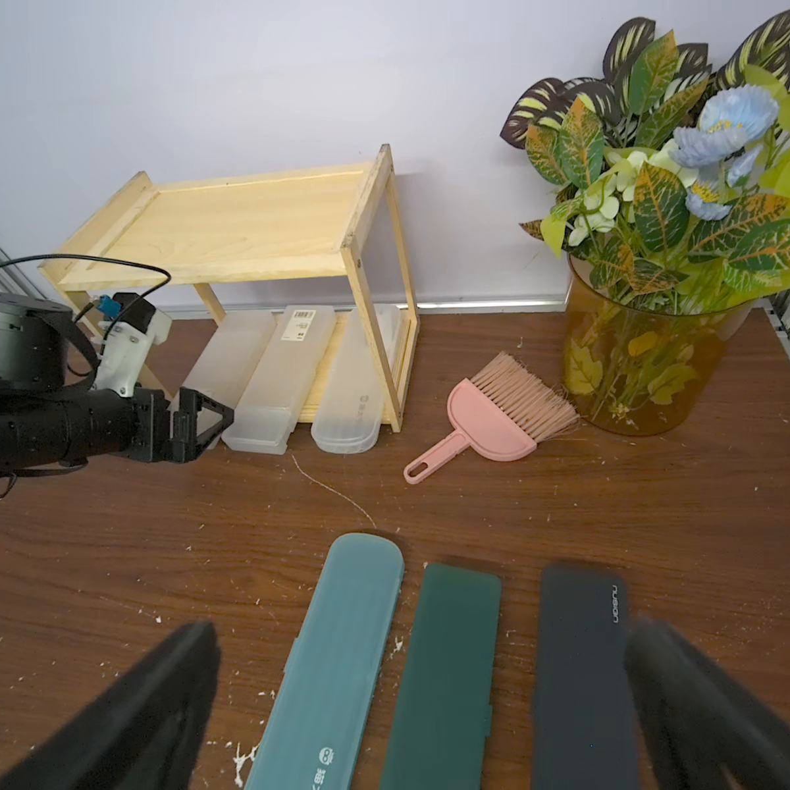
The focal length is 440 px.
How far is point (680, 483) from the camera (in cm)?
44.3
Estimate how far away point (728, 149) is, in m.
0.31
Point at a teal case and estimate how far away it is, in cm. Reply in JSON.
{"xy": [307, 752], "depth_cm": 33.7}
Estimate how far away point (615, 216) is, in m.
0.39
